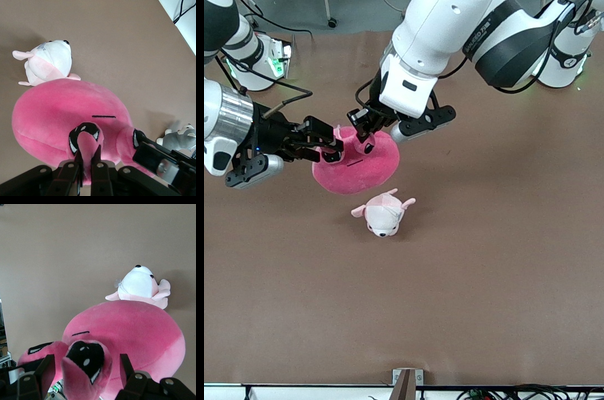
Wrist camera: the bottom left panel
1. Is the toy @ x=129, y=330 located on the left relative to the gripper in this image? Yes or no?
no
2. Tell me the along-axis distance from the gripper's tips to the toy @ x=129, y=330. (Unit: centimeters) A rough figure will do. Leave out the unit.
2
